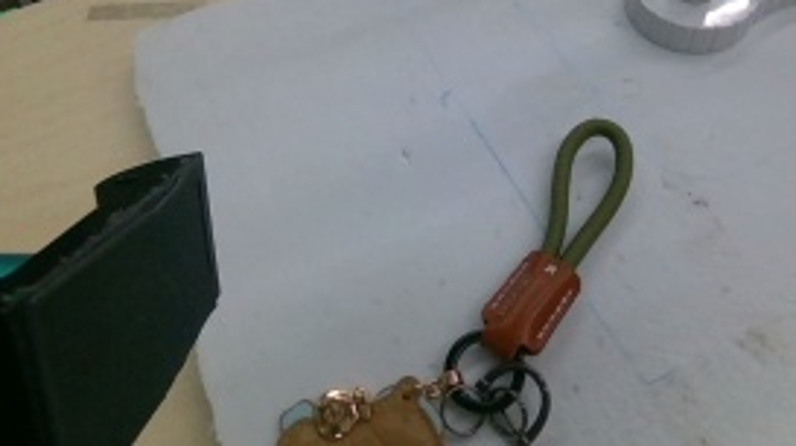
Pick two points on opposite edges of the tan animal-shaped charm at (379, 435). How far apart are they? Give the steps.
Actual span ≈ 5.3 cm
Endpoints: (279, 441), (439, 433)
Span in the image = sqrt((439 - 279)^2 + (441 - 433)^2) = 160 px
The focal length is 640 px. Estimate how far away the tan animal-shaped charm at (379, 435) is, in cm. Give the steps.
Depth = focal length * actual span / span in the image = 640 * 5.3 / 160 = 21.2 cm
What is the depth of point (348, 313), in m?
0.235
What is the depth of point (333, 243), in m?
0.252
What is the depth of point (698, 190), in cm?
25.4
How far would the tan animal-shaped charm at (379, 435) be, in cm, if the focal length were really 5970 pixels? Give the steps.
Depth = focal length * actual span / span in the image = 5970 * 5.3 / 160 = 197.8 cm
